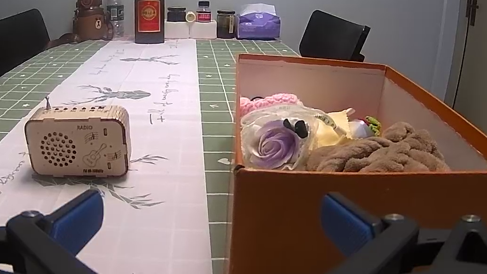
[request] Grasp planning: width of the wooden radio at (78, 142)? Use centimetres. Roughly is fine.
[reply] Around 8 cm, I'd say.
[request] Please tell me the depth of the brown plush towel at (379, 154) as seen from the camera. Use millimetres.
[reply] 263 mm or so.
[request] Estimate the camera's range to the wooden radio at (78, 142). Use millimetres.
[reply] About 359 mm.
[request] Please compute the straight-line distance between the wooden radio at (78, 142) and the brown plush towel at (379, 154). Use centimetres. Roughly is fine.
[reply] Looks like 30 cm.
